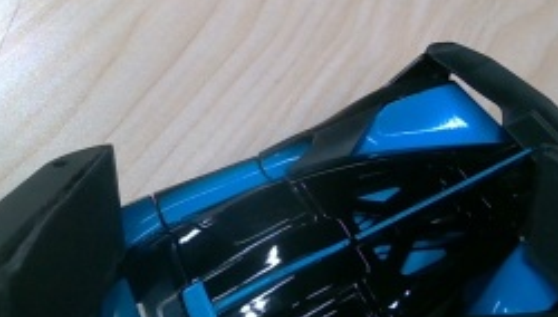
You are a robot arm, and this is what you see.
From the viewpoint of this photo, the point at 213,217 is 0.10m away.
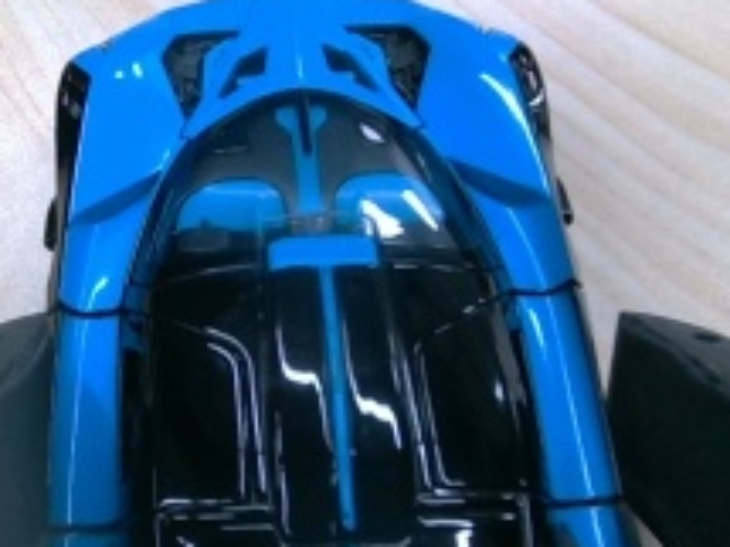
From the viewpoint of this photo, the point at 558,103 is 0.14m away.
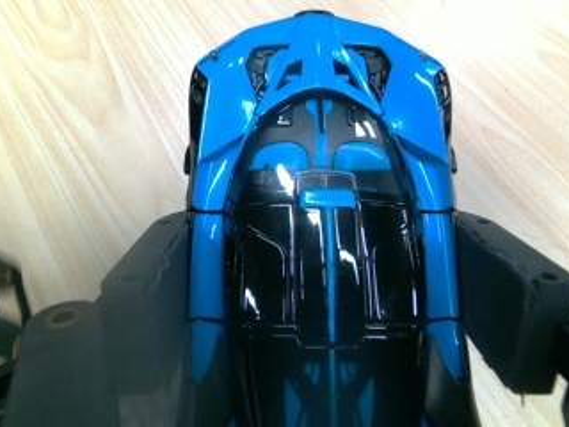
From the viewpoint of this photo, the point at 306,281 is 0.08m away.
